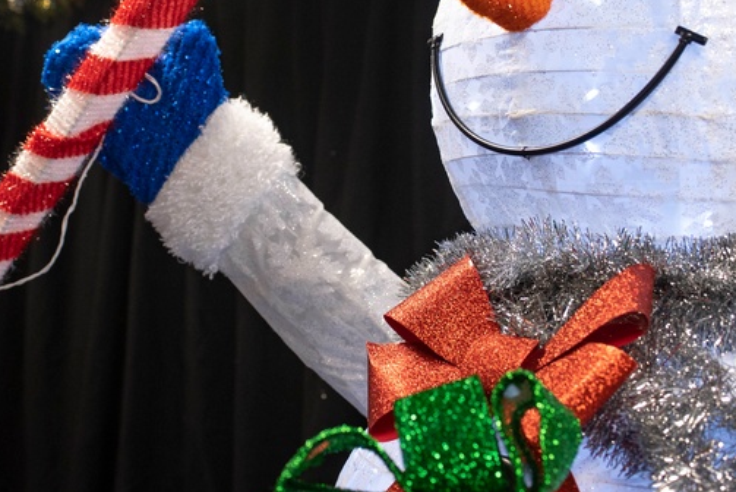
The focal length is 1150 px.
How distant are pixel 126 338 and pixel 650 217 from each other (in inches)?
81.1

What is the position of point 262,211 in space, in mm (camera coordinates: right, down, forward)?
(-102, -33, 1100)

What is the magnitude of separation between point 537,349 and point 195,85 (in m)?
0.41

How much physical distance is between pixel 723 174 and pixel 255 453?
63.9 inches

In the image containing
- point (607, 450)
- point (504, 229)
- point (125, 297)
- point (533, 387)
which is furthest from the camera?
point (125, 297)

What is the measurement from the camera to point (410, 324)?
0.90 metres

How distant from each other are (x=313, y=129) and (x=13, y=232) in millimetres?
1412

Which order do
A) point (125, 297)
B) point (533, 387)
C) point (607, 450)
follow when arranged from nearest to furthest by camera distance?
point (533, 387), point (607, 450), point (125, 297)

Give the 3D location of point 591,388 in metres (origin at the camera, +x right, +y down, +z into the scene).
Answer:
(0.15, 0.09, 0.78)

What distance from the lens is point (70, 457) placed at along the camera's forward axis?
2913 mm

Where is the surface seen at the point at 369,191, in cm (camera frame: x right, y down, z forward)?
(0, -10, 217)

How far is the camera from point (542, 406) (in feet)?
2.27

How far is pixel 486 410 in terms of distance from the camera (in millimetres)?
721

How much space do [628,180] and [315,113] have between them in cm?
151

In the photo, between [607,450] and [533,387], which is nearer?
[533,387]

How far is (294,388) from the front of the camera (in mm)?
2395

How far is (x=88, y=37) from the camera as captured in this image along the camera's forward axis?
1.04 m

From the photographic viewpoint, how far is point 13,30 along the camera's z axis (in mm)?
3154

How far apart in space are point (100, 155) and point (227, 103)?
0.13m

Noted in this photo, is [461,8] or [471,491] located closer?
[471,491]

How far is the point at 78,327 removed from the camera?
302 centimetres

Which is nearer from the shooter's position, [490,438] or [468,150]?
[490,438]

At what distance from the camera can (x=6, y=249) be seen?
3.24 ft
